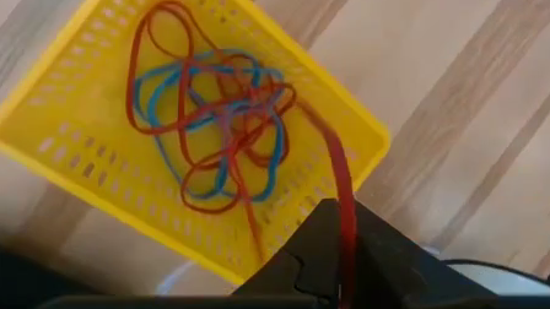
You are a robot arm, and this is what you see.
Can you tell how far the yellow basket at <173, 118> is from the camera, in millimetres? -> 231 mm.
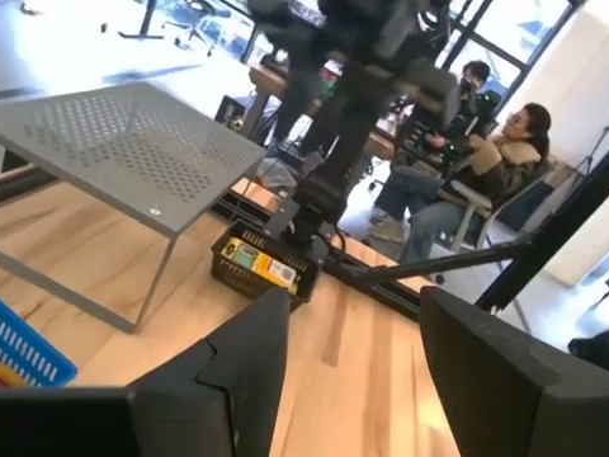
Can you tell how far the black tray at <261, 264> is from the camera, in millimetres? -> 640 mm.
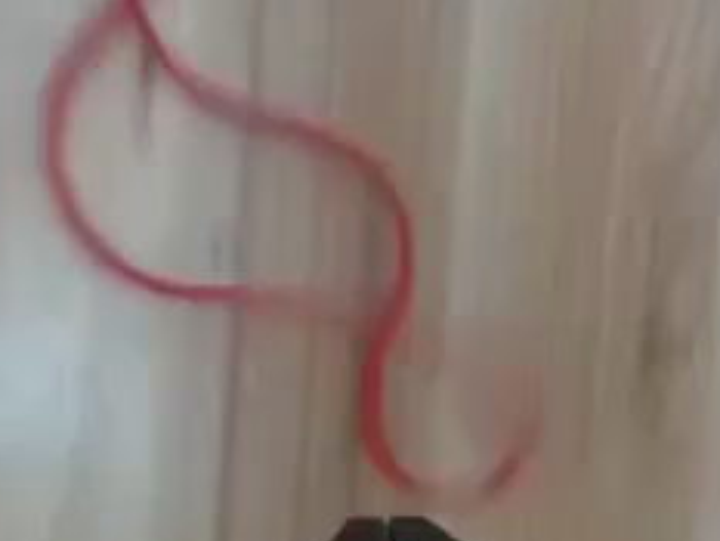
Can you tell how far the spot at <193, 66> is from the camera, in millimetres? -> 155 mm.
